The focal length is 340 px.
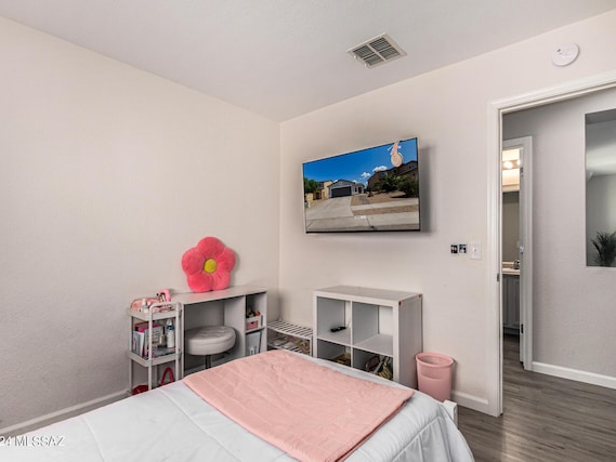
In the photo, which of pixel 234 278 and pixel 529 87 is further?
pixel 234 278

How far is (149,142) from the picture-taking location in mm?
2694

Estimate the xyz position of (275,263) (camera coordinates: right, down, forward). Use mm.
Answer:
(-349, 354, 3671)

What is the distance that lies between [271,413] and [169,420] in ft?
1.27

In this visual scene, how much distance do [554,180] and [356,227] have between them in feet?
6.25

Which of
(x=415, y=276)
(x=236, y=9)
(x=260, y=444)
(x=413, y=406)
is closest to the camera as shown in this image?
(x=260, y=444)

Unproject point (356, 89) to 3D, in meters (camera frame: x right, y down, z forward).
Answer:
(0.43, -1.23, 2.91)

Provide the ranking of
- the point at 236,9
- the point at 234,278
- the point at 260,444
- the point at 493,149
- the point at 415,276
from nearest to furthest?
the point at 260,444 → the point at 236,9 → the point at 493,149 → the point at 415,276 → the point at 234,278

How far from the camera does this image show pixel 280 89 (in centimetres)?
291

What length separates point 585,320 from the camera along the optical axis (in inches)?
112

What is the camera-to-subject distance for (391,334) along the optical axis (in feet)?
9.26

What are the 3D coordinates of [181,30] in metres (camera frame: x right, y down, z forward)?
(-0.79, -1.25, 2.12)

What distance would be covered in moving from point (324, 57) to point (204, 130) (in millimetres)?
1277

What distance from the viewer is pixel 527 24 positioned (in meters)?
1.97

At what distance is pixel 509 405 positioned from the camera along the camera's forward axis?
2456mm

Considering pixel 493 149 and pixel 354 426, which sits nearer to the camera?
pixel 354 426

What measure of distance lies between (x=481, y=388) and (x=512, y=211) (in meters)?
3.25

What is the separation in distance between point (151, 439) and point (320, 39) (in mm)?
2283

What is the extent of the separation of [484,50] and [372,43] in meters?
0.79

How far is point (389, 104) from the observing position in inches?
112

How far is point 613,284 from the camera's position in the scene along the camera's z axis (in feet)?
8.94

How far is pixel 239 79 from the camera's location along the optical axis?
2746mm

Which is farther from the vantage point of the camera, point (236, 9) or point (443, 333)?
point (443, 333)
